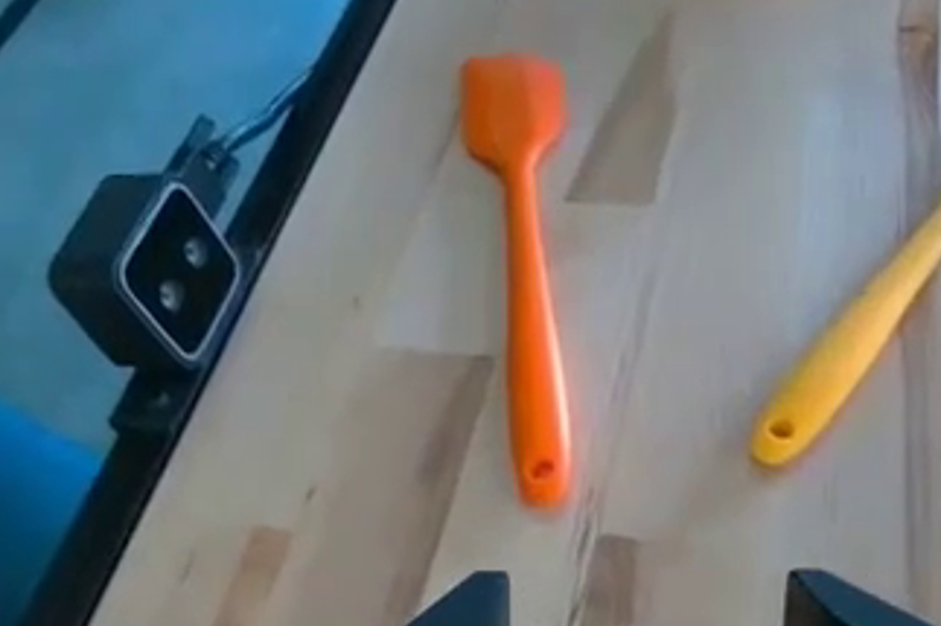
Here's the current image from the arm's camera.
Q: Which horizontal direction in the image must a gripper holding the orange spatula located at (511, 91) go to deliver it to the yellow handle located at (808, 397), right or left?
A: Right.
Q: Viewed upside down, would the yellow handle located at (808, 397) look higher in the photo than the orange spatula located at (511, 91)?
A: Yes.
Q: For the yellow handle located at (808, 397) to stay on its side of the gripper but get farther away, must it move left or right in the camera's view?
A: Right.
